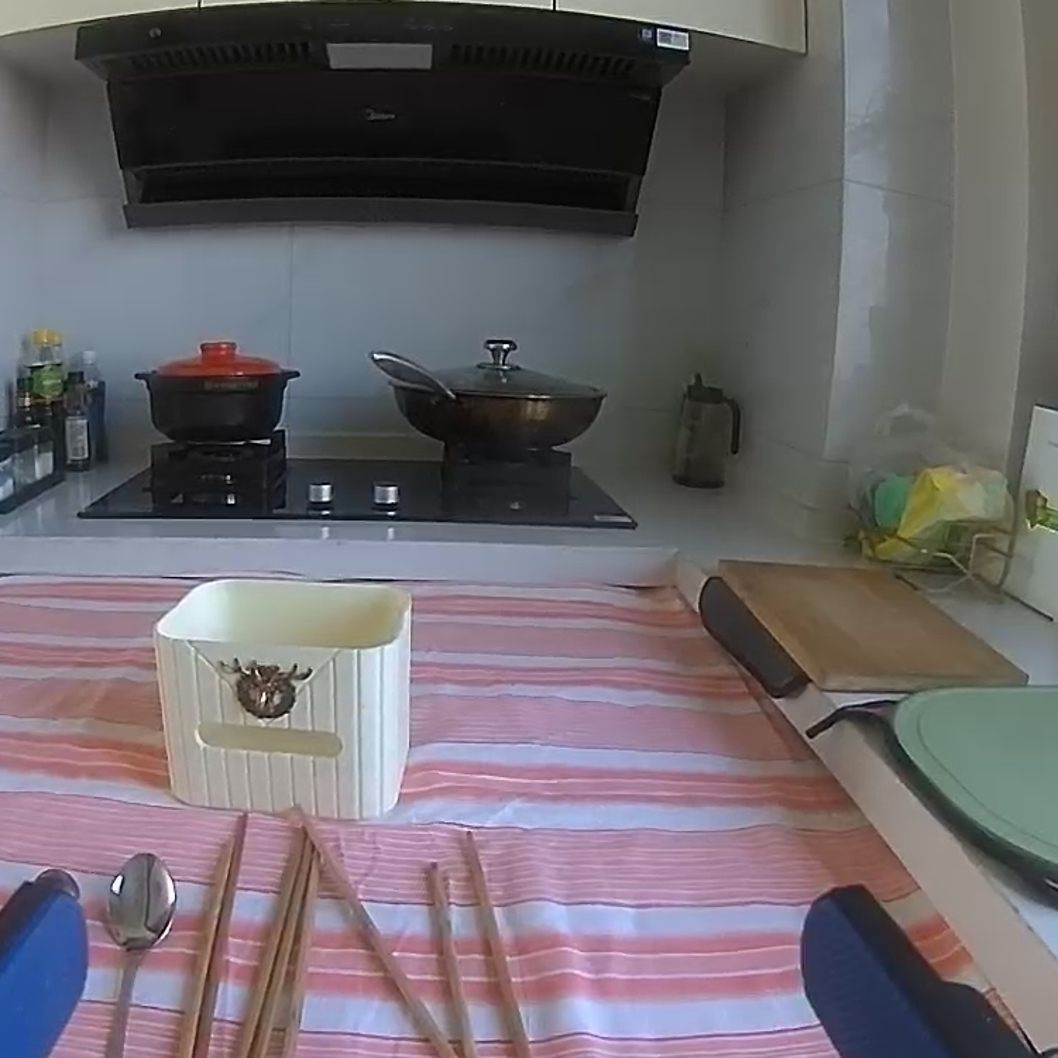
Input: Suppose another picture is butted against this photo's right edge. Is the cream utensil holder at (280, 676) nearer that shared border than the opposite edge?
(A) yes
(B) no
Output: B
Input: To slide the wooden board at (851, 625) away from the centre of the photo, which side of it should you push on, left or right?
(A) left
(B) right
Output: A
